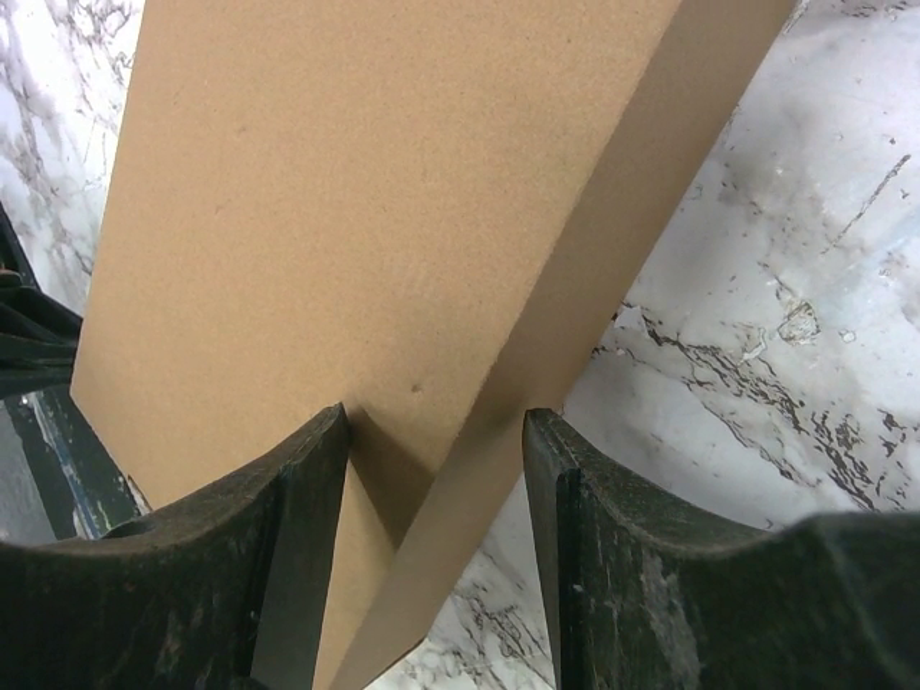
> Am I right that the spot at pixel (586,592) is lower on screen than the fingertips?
yes
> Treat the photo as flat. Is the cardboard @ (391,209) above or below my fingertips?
above
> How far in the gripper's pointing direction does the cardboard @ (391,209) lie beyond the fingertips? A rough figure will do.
0.03 meters
